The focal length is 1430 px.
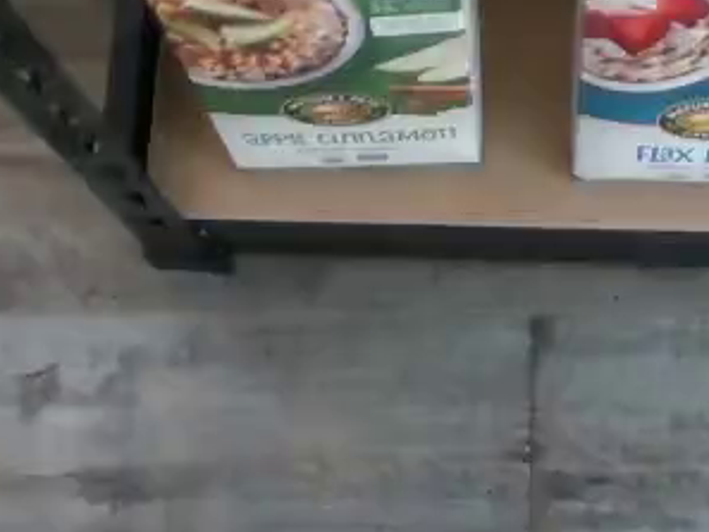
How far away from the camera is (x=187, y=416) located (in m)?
0.805

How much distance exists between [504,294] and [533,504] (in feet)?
0.388

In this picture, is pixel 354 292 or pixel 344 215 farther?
pixel 354 292

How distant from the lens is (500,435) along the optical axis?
77.7 cm

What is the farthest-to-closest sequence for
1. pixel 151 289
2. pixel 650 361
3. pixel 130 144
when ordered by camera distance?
pixel 151 289 > pixel 650 361 > pixel 130 144

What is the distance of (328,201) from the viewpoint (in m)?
0.742

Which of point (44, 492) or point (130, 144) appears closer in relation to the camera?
point (130, 144)

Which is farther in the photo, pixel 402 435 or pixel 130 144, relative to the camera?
pixel 402 435

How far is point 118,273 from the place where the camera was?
832 millimetres

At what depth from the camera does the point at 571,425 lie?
77.2 centimetres

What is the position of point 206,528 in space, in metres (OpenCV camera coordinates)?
(-0.082, 0.144, 0.787)

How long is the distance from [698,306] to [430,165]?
17.2cm

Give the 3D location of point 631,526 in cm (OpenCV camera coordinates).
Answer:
(14.8, 13.8, 75.4)

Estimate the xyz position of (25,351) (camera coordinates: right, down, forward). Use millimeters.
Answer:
(-187, 49, 828)

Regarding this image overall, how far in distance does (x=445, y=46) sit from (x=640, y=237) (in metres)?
0.187

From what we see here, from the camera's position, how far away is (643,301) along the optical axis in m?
0.786

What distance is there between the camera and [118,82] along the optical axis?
716 mm

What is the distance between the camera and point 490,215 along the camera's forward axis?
0.730 m

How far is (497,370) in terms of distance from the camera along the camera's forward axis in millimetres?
787

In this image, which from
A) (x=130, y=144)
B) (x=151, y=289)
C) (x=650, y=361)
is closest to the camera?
(x=130, y=144)

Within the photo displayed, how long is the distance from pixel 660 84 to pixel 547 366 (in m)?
0.214

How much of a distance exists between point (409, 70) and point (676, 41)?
0.114 m

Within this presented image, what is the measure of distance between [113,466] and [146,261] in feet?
0.388
